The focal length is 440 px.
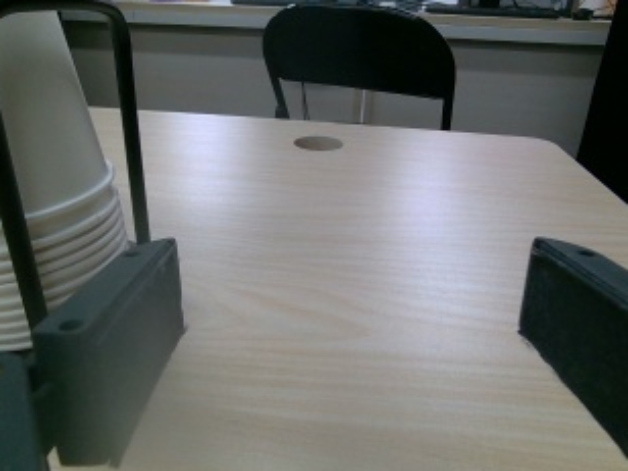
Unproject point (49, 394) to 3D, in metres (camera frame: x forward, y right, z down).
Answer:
(0.064, -0.038, 0.023)

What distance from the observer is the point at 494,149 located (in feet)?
1.463

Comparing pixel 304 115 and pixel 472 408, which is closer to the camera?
pixel 472 408

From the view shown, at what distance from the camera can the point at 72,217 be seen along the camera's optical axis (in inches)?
6.18

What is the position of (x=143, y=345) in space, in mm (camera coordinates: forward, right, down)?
(82, -31, 20)

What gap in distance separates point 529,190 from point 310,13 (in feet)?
2.305

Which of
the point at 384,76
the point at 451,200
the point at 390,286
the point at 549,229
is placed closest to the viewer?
the point at 390,286

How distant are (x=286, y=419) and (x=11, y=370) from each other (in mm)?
111

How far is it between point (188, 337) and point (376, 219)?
154 millimetres

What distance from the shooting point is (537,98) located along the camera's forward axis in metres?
1.393

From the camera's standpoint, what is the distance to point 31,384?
0.210ft

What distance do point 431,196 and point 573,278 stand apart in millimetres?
276

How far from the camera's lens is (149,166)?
1.217 feet

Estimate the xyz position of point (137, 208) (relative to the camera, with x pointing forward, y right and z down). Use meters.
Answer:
(0.200, -0.080, -0.012)

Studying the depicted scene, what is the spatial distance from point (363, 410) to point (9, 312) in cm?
13.1

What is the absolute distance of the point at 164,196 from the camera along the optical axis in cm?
31.8

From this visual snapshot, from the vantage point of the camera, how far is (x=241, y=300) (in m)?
0.216

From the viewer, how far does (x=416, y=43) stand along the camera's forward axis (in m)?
0.855

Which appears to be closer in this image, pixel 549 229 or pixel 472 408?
pixel 472 408

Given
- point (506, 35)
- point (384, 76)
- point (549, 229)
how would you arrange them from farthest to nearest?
point (506, 35)
point (384, 76)
point (549, 229)

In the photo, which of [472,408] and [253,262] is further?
[253,262]

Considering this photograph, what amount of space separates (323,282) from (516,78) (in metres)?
1.406

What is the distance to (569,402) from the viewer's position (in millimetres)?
168
